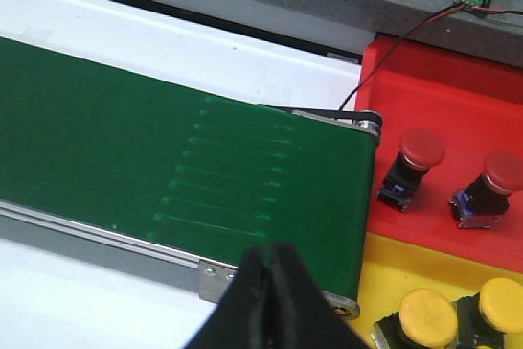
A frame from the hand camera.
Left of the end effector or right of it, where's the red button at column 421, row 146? Looks like right.
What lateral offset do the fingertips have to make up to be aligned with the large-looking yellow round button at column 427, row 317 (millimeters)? That's 101 mm right.
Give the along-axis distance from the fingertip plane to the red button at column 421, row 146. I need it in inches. About 10.6 in, forward only.
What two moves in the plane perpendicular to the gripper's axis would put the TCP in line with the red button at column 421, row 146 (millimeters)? Shift 125 mm right and 60 mm down.
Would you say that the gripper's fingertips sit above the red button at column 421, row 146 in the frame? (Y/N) N.
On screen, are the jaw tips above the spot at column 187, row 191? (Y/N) N.
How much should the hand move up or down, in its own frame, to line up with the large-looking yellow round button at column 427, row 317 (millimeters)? Move the gripper 134 mm down.
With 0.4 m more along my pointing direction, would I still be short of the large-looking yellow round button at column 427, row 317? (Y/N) N
